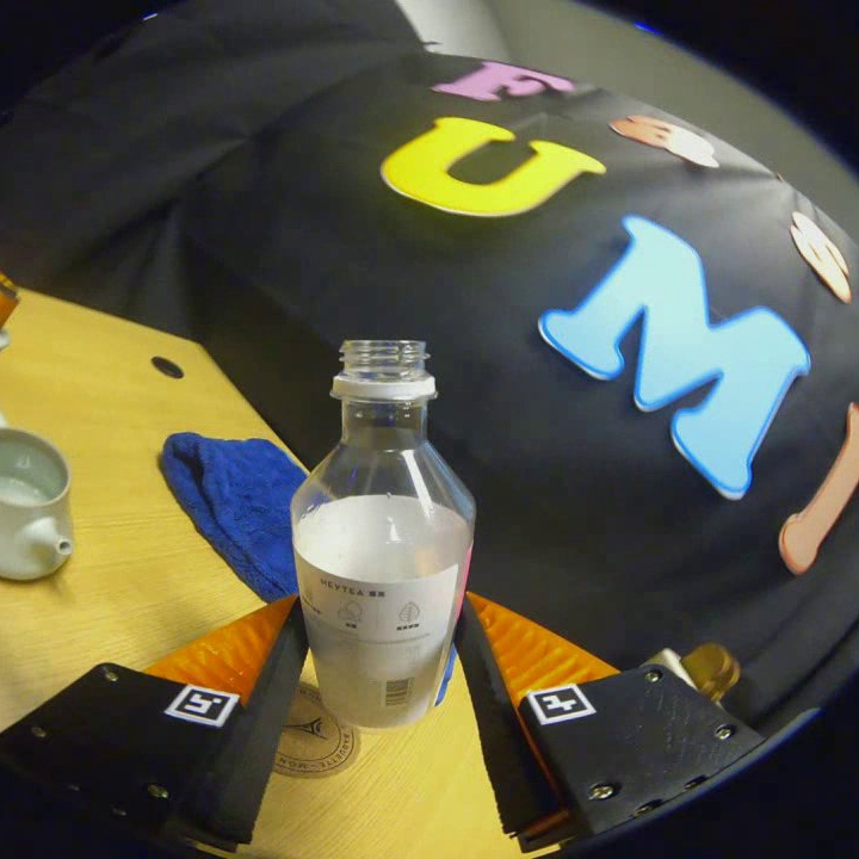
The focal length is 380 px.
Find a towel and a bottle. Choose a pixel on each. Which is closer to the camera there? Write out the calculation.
Towel: at (230, 479), depth ~ 35.1 cm
Bottle: at (384, 511), depth ~ 10.2 cm
Compare the depths: 10.2 < 35.1
Answer: bottle
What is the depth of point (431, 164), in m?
0.515
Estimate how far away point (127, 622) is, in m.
0.170
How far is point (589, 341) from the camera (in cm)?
42.7
